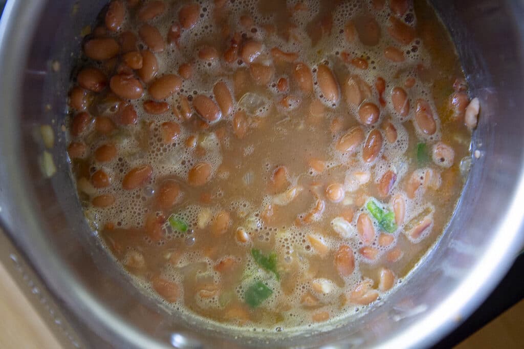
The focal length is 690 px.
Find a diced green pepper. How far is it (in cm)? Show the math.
Position in the image: (382, 217)
Edges: (368, 201), (395, 230)
Size in pixels = sqrt((395 - 368)^2 + (230 - 201)^2) = 40 px
Actual size ≈ 1.5 cm
Distance from the camera = focal length * actual size / size in pixels = 690 * 1.5 / 40 = 25.9 cm
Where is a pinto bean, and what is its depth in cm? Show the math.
Position in the image: (328, 83)
Edges: (320, 64), (335, 103)
Size in pixels = sqrt((335 - 320)^2 + (103 - 64)^2) = 42 px
Actual size ≈ 1.6 cm
Distance from the camera = focal length * actual size / size in pixels = 690 * 1.6 / 42 = 26.3 cm
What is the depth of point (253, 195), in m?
0.266
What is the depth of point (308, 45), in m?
0.265
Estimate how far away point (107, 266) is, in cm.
26.4
